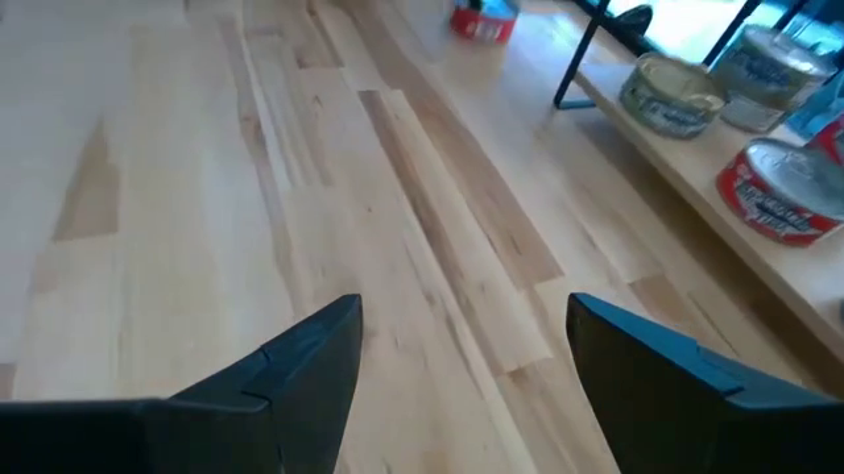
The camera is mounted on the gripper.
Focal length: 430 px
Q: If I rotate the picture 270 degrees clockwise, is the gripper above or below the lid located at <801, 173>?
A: below
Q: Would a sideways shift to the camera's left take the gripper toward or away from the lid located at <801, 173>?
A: away from
